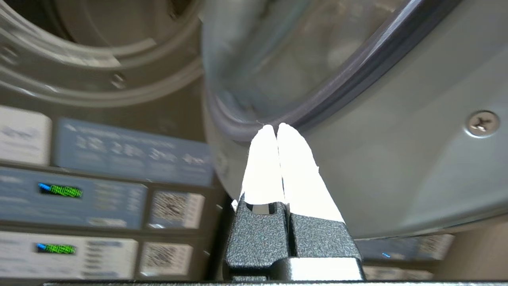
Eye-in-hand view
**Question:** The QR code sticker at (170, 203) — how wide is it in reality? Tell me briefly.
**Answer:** Something like 6.5cm.

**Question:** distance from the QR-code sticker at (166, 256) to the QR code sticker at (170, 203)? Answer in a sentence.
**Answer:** That's roughly 14.3cm.

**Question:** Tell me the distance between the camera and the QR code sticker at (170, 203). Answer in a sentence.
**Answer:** Its depth is about 54.6cm.

